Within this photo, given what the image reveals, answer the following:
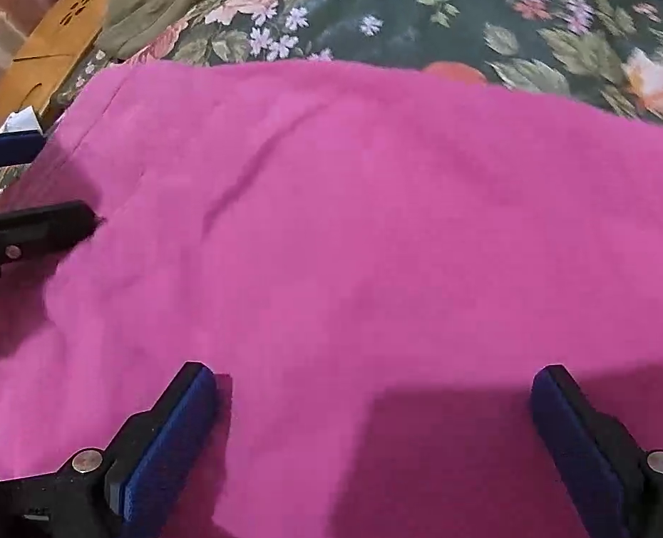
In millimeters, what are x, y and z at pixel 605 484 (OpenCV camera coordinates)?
(50, 41, 64)

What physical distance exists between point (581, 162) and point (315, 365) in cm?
10.2

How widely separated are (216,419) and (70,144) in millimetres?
151

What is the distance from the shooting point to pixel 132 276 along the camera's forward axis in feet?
0.451

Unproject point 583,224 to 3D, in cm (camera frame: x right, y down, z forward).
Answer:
(7.3, -1.3, 11.3)

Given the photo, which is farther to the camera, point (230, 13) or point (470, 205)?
point (230, 13)

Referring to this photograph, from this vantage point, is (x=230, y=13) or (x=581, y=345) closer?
(x=581, y=345)

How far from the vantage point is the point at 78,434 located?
0.115 m

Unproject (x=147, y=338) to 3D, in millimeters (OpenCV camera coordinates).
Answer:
(-57, 21, 127)

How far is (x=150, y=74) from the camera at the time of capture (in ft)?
0.617

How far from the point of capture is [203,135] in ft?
0.528

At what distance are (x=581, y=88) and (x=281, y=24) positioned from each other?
0.143 meters

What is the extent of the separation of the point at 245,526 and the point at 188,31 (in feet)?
0.781

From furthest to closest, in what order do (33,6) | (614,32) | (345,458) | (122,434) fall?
(33,6) > (614,32) > (345,458) > (122,434)

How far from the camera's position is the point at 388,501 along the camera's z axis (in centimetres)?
9.6

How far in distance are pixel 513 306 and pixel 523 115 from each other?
0.231 ft

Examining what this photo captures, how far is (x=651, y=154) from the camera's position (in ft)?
0.364

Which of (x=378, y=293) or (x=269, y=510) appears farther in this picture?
(x=378, y=293)

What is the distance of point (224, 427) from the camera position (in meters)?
0.112

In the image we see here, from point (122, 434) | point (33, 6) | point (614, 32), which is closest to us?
point (122, 434)

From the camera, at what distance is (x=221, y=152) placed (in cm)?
15.4

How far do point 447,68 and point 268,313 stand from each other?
122mm

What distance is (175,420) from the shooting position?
0.089 meters
